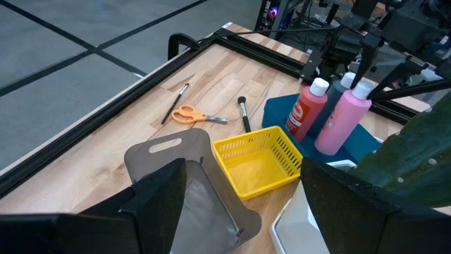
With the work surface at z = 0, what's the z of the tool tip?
about 0.286 m
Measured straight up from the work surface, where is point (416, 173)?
about 0.248 m
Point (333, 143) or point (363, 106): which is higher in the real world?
point (363, 106)
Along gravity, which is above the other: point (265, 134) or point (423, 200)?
point (423, 200)
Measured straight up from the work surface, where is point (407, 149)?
about 0.253 m
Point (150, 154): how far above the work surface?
about 0.051 m
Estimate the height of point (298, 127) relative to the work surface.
about 0.066 m
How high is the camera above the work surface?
about 0.377 m
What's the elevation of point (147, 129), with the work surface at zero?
about 0.000 m
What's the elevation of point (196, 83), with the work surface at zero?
about 0.000 m
